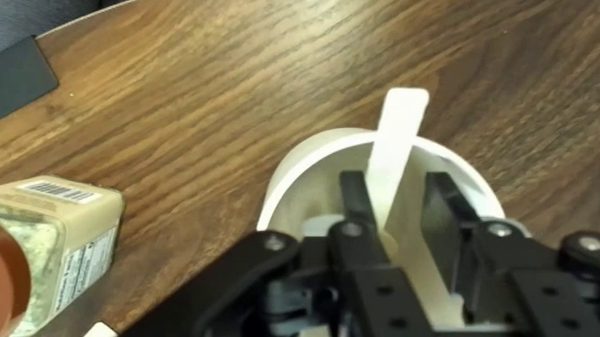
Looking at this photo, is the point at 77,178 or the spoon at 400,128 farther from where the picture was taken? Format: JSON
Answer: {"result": "point at 77,178"}
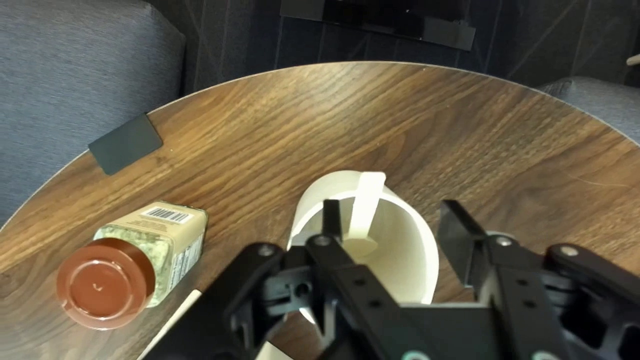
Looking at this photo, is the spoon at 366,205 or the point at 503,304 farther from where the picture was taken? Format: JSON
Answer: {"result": "spoon at 366,205"}
